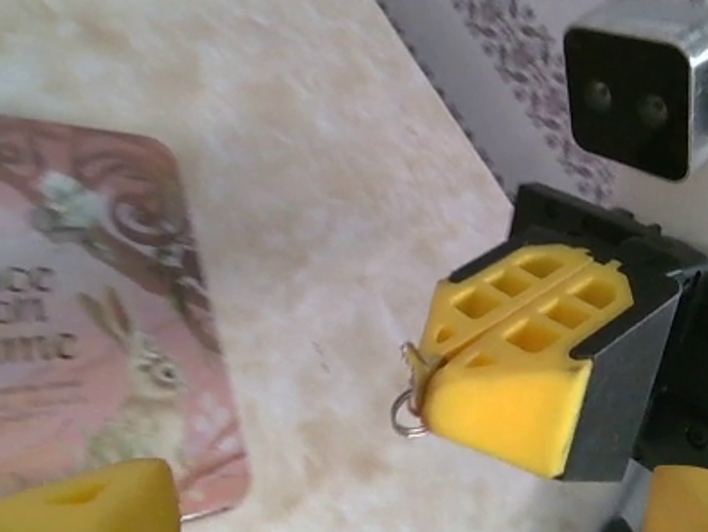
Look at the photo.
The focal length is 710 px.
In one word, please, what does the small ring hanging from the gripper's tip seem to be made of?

Metal

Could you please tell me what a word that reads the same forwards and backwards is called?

A palindrome

Verify: pixel (602, 531) has smaller depth from the camera than the pink illustrated tin at (4, 325). Return a boolean.

false

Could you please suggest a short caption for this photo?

Yellow gripper holding a small ringed item

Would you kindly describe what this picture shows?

A yellow and black robotic gripper pinches a small object with a metal ring above a beige mottled surface, with a pink rabbit-illustrated item lying to the left.

Determine the distance from pixel (334, 359) to the pink illustrated tin at (4, 325). Report lengths in cm.

23.4

